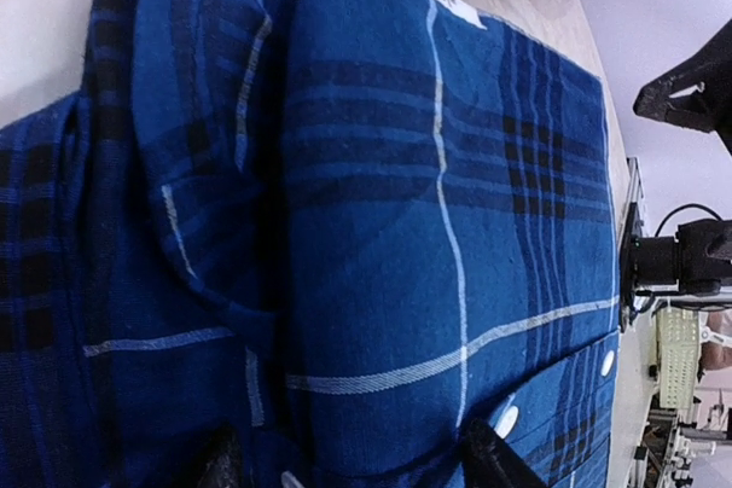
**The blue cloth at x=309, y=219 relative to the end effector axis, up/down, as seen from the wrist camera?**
The up/down offset of the blue cloth at x=309, y=219 from the tool axis, in the gripper's frame, is 5.1 cm up.

